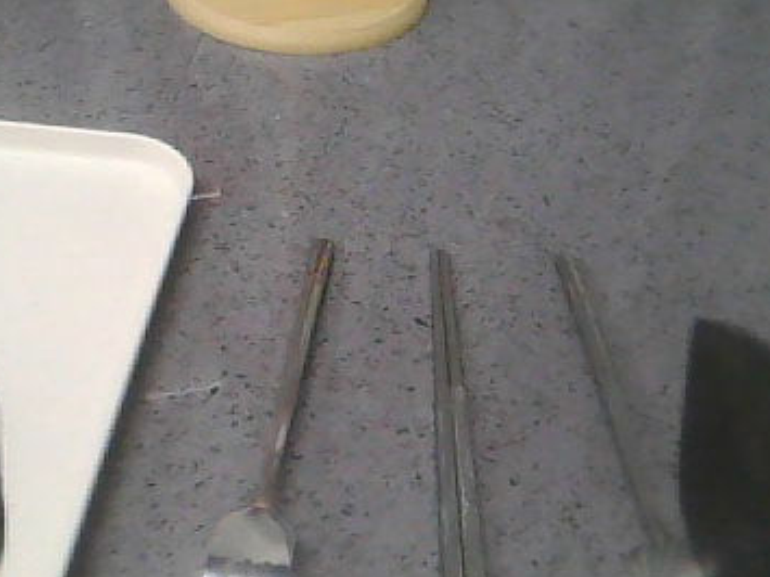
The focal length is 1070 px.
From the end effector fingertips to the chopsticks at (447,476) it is 24 cm.
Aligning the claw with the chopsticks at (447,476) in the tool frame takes 3 cm right and 15 cm down.
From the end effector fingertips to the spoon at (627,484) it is 26 cm.
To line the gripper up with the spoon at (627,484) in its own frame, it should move 9 cm right and 15 cm down.
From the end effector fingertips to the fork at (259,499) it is 23 cm.
